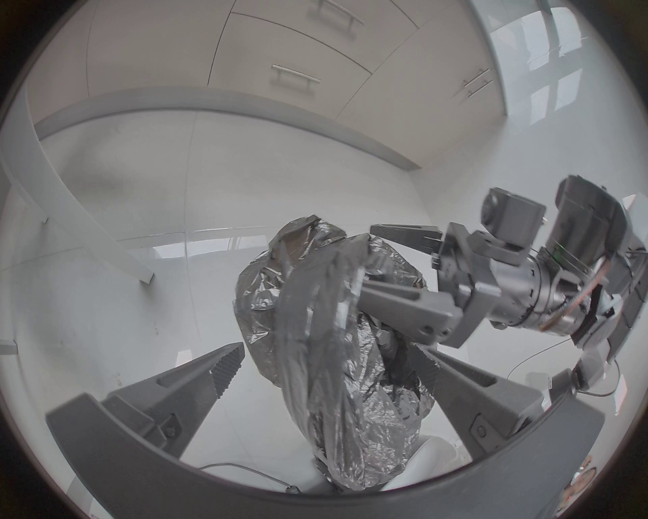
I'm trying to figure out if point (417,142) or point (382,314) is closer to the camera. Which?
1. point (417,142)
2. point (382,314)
2
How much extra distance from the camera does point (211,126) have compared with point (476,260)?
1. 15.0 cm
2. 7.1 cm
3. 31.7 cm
3
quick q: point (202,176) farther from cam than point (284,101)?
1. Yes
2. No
2
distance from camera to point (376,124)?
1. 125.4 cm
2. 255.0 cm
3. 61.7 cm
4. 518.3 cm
3
